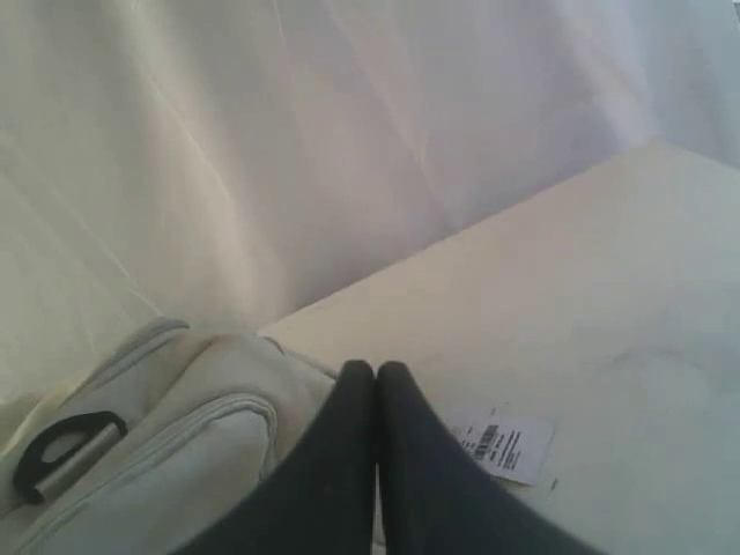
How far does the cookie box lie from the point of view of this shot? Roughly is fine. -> not in the image
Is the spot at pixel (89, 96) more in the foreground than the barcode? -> no
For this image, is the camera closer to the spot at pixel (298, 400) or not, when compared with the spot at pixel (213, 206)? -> yes
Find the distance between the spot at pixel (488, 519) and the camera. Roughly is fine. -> 6 centimetres
